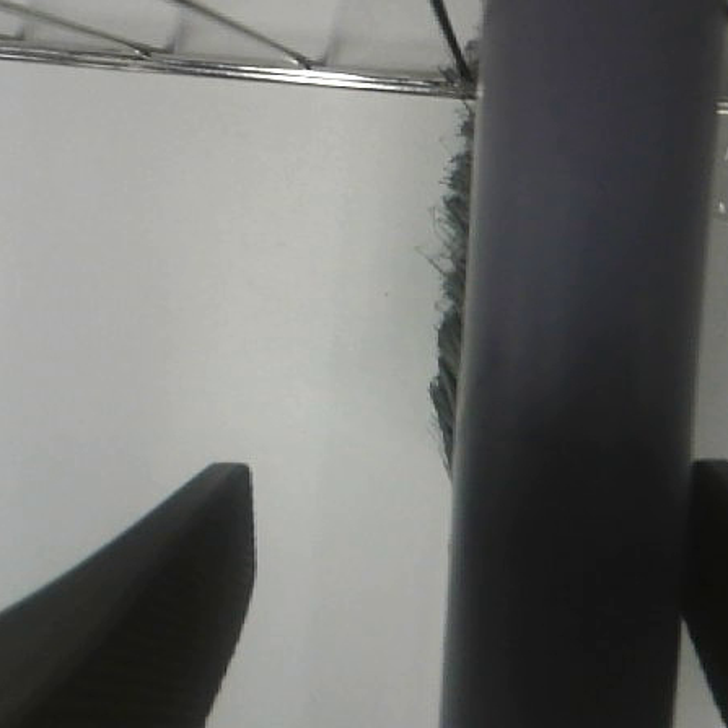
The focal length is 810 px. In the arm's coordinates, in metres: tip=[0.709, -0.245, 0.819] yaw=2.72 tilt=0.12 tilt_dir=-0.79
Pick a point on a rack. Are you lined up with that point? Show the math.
Rack: at (119, 52)
Going straight down, the gripper lands at: (467, 520)
Offset right in the picture ≈ -0.095 m
Offset up in the picture ≈ 0.063 m
Picture right, in the arm's axes = (cos(yaw), sin(yaw)) = (cos(2.72), sin(2.72)) = (-0.912, 0.409)
Picture up, in the arm's axes = (-sin(yaw), cos(yaw)) = (-0.409, -0.912)
Move = offset right × picture right + offset up × picture up = -0.095 × (-0.912, 0.409) + 0.063 × (-0.409, -0.912) = (0.061, -0.096) m
Target = tip + move = (0.709, -0.245) + (0.061, -0.096) = (0.770, -0.341) m
Distance to move = √(0.061² + (-0.096)²) = 0.114 m
Lined up (within 0.02 m)? 0.114 ≥ 0.02, so no
